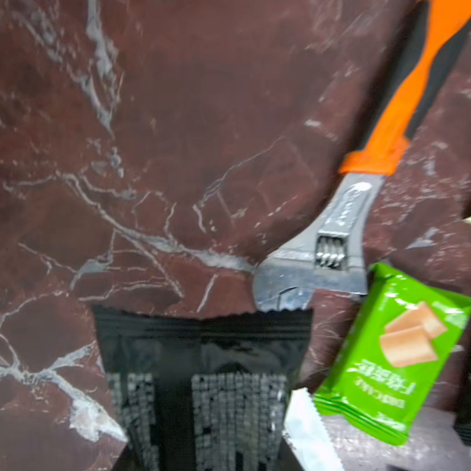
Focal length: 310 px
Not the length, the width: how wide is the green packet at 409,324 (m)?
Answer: 0.046 m.
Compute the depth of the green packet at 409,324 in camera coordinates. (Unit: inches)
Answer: 6.1 in.
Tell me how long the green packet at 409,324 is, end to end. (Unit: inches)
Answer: 3.0 in.
